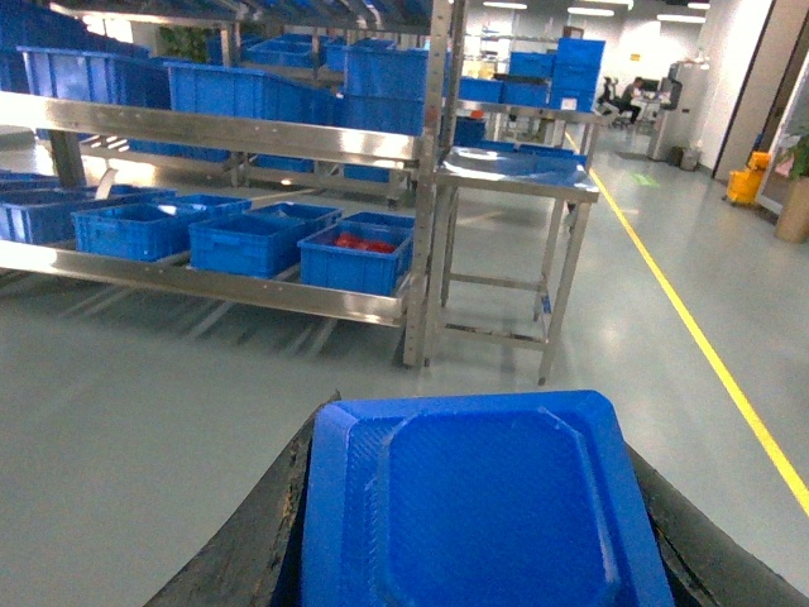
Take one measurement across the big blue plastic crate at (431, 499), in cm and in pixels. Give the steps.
True span ≈ 4.5 cm
Opposite edges: (307, 499), (641, 499)
Span in pixels = 641 - 307 = 334 px
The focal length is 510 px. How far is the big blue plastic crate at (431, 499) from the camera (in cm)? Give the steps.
Distance from the camera = focal length · true span / span in pixels = 510 · 4.5 / 334 = 6.9 cm
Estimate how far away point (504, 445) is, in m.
0.070
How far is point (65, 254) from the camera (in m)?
1.891
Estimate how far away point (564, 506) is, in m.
0.066
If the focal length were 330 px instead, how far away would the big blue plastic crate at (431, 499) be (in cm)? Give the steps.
Distance from the camera = focal length · true span / span in pixels = 330 · 4.5 / 334 = 4.4 cm
